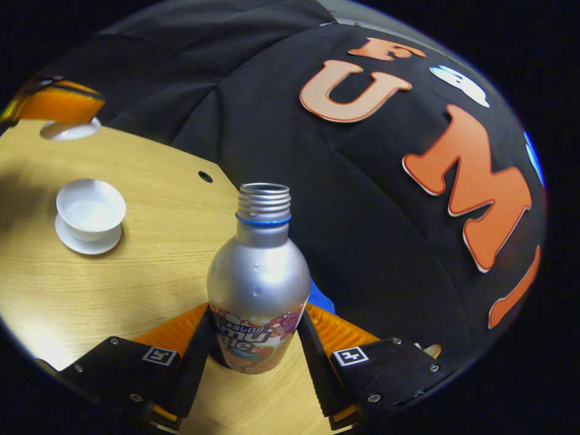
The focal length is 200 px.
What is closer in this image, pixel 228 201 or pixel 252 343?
pixel 252 343

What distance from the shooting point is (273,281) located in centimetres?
8.6

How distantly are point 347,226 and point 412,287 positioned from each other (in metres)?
0.208

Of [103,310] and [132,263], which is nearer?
[103,310]

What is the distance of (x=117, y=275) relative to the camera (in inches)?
5.61

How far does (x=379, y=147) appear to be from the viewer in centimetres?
36.4

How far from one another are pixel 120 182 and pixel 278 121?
45.1 centimetres

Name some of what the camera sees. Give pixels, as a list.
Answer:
- teacup lid [70,128]
- white ceramic teacup [90,208]
- water bottle [258,284]
- open bench [48,289]

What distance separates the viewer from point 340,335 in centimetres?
9.1

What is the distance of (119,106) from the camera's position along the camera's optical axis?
0.384 m

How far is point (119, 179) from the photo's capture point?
0.249 m

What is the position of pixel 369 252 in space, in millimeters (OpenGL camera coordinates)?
(167, -79, -374)

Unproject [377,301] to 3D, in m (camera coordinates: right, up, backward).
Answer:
(0.198, -0.200, -0.354)

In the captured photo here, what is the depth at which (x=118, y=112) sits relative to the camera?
39.2cm

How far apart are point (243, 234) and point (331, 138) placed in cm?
41.9

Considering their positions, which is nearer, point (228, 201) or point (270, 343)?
point (270, 343)

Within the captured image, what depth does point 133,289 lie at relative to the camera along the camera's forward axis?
0.147 meters

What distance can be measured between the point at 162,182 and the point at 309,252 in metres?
0.379
